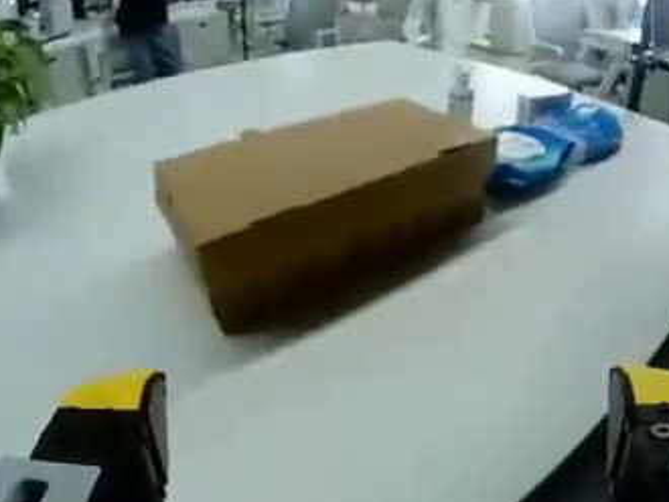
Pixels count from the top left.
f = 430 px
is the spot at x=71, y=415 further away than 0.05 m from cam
yes
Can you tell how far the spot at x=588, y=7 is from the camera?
roughly 2.60 m
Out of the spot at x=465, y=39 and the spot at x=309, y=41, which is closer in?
the spot at x=309, y=41
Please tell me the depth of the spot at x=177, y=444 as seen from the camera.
roughly 0.25 m
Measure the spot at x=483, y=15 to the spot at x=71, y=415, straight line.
roughly 5.23 m
